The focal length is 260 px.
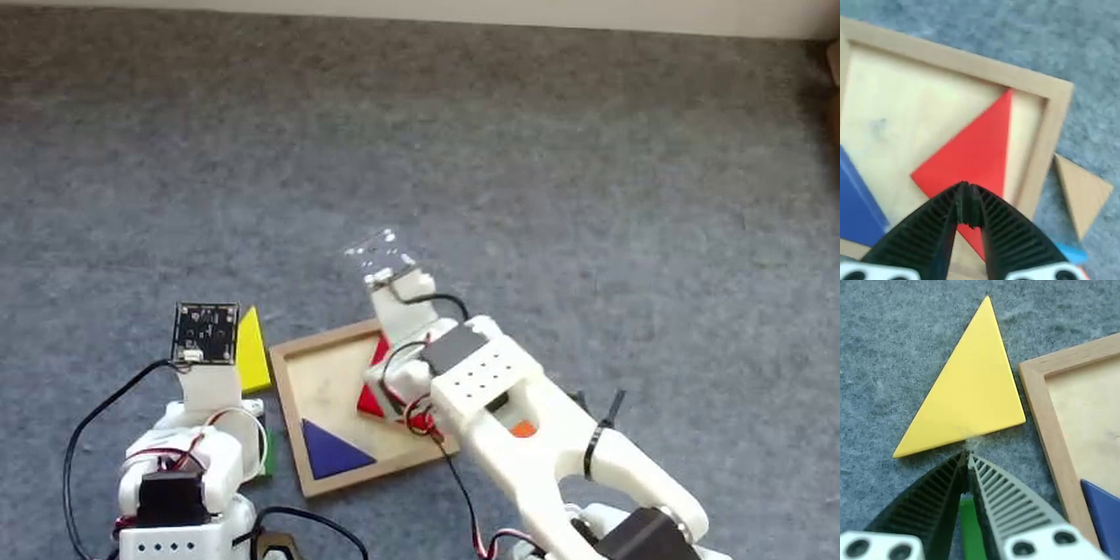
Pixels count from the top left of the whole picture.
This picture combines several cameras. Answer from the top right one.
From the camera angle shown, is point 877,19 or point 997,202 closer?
point 997,202

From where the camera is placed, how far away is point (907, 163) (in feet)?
0.466

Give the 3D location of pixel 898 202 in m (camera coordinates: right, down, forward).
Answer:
(-0.045, 0.034, 0.145)

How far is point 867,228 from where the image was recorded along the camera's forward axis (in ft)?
0.458

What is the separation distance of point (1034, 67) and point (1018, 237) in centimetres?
8.4

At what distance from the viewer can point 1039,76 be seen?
0.409 ft

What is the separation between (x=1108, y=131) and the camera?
0.134m

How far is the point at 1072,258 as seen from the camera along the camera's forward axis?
135 millimetres

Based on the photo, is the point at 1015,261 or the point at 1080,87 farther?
the point at 1080,87

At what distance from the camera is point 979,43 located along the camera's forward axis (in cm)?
13.3

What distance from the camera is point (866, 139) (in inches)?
5.59

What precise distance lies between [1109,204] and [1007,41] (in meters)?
0.101

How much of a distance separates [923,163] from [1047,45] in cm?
8.7

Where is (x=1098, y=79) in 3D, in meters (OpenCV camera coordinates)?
(0.060, -0.031, 0.131)

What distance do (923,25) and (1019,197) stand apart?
10.0cm

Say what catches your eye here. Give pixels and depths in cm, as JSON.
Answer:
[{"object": "red triangle", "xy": [973, 154], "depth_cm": 13.1}, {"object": "tan triangle", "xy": [1082, 192], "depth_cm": 13.1}]

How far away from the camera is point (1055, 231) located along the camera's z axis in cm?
14.3

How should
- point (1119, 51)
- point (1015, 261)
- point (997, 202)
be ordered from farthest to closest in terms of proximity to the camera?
point (1119, 51) > point (997, 202) > point (1015, 261)
